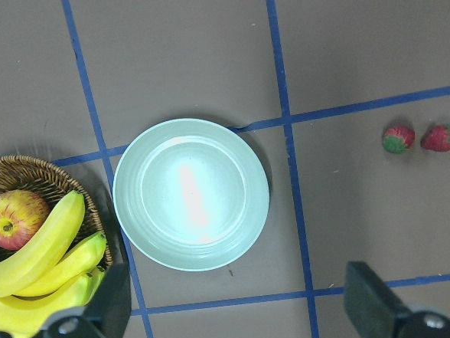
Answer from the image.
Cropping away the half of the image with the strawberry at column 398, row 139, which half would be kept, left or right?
left
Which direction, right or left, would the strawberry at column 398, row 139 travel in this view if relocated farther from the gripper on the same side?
right
